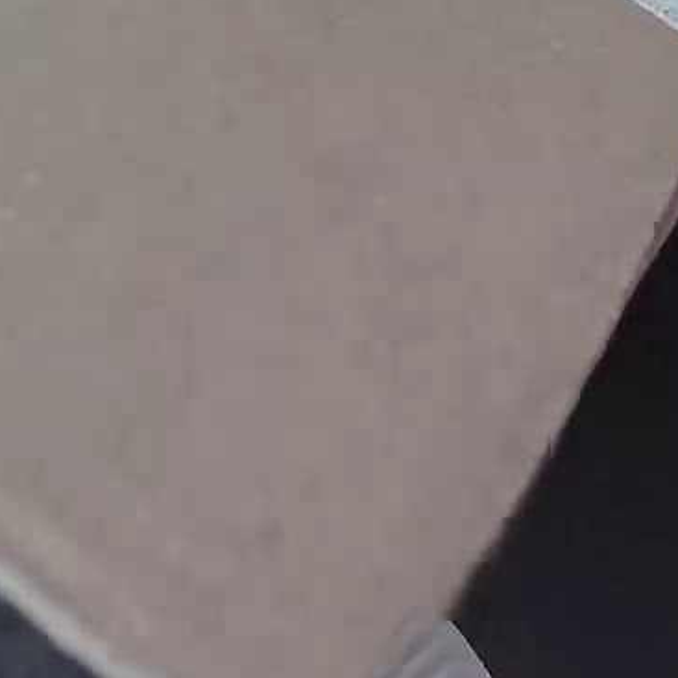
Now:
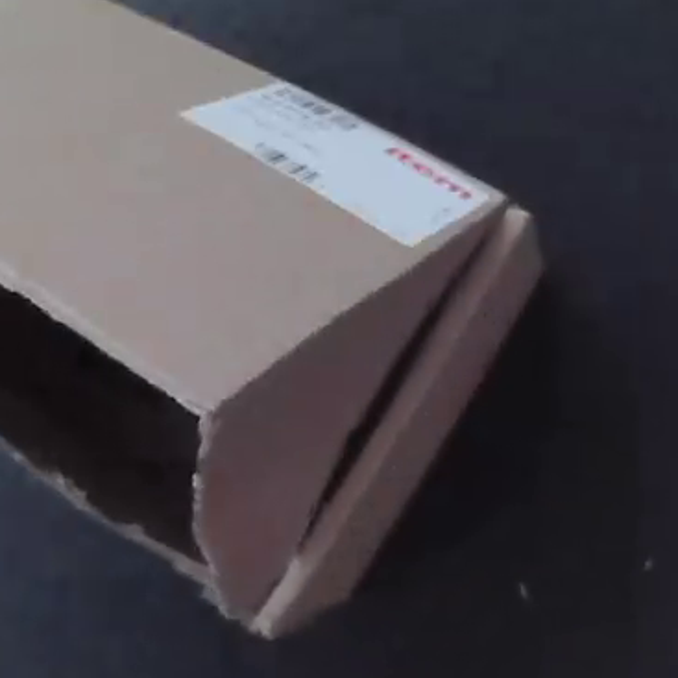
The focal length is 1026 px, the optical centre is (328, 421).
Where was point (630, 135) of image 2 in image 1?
out of view
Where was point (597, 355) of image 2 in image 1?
out of view
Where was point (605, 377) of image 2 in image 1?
out of view
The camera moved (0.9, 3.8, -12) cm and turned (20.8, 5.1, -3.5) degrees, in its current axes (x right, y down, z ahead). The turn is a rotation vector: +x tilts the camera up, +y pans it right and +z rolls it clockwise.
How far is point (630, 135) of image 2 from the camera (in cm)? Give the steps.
Match in image 1: out of view, so can't triangulate
Depth ~ 33.0 cm
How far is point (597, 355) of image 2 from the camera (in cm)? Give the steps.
Match in image 1: out of view, so can't triangulate
Depth ~ 33.2 cm
